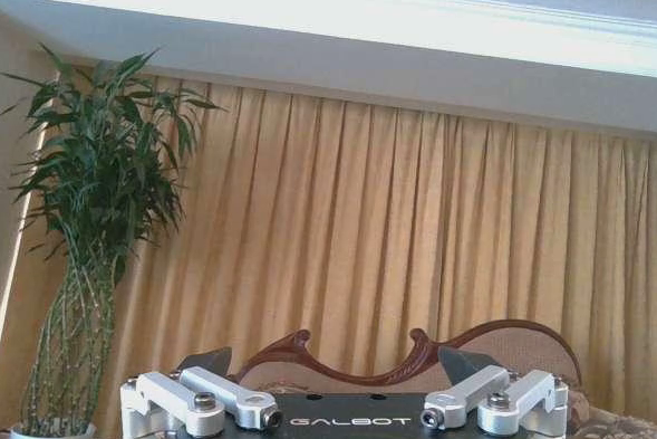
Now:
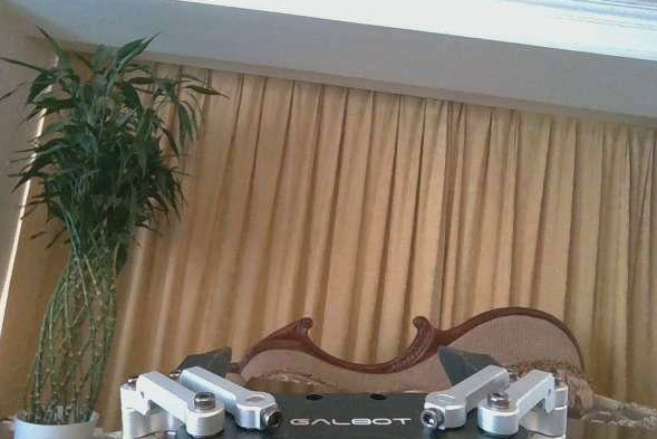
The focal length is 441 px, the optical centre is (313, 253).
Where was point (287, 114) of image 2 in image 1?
[285, 127]
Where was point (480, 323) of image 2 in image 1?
[477, 335]
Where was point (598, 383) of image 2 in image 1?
[595, 397]
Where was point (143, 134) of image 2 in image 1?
[142, 147]
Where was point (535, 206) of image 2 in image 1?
[532, 218]
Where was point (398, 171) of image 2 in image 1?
[396, 183]
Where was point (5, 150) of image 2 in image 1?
[5, 162]
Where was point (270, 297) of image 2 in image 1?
[268, 309]
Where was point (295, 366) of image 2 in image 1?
[291, 379]
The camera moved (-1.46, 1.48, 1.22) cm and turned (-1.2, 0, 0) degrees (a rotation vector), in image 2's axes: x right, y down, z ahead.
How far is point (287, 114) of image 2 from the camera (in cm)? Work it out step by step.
Same point in image 1: (285, 127)
Lens distortion: small
Without the rotation = (285, 127) rotated by (1.2, 0, 0) degrees = (285, 117)
Parallax in y = 117 - 114 = 3 px, too small to triangulate
Depth by eye: about 272.3 cm
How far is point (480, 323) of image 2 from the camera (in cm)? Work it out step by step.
Same point in image 1: (477, 335)
Lens distortion: small
Without the rotation = (477, 335) rotated by (1.2, 0, 0) degrees = (476, 325)
Parallax in x = 476 - 480 = -4 px, too small to triangulate
Depth by eye: about 209.1 cm
